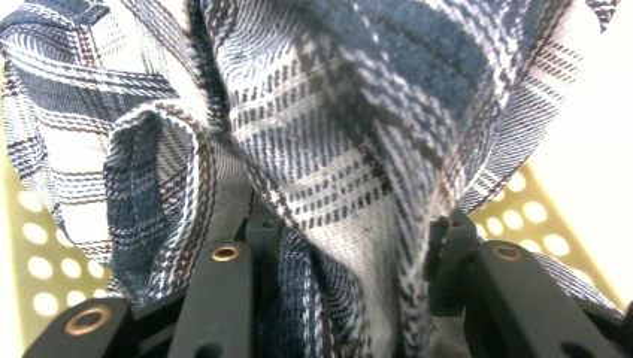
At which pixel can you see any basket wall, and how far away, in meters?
(33, 257), 0.133 m
